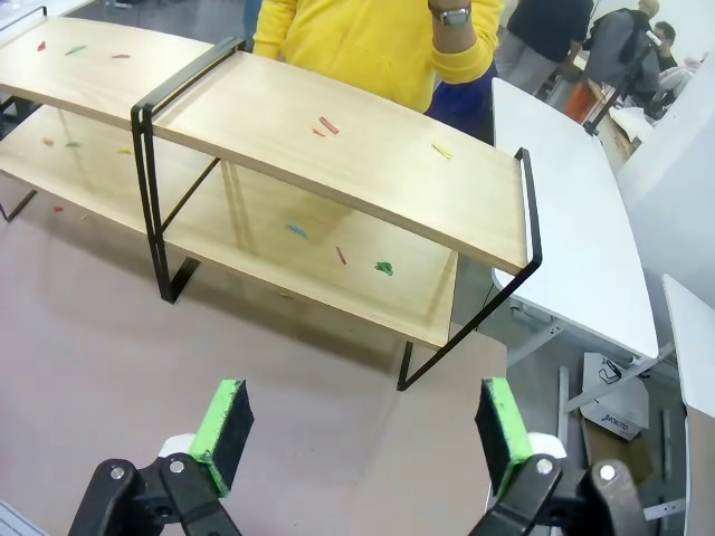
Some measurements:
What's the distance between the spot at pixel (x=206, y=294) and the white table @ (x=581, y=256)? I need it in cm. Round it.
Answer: 93 centimeters.
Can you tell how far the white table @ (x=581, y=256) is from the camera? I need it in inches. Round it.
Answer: 39 inches.
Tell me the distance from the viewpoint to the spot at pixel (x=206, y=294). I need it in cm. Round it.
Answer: 63 centimeters.
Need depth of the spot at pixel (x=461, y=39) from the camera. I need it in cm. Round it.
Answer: 59 centimeters.
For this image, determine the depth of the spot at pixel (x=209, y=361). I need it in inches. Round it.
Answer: 22 inches.
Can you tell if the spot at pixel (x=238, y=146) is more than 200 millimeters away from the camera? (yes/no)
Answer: Yes.
